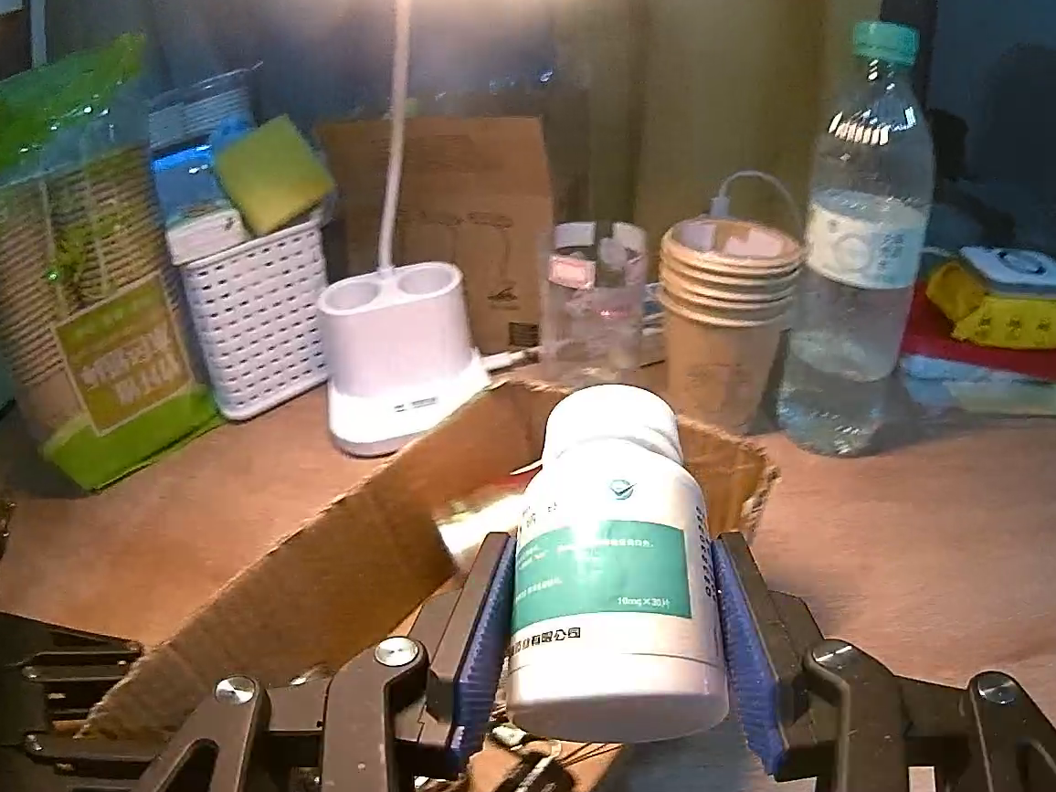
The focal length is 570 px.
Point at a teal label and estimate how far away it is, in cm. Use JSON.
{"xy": [608, 565], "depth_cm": 9.7}
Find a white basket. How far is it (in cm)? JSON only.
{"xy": [253, 297], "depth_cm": 29.2}
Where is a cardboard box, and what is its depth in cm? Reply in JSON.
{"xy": [476, 206], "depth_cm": 33.3}
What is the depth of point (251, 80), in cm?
38.4
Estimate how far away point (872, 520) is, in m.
0.269
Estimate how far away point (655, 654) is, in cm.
8.5
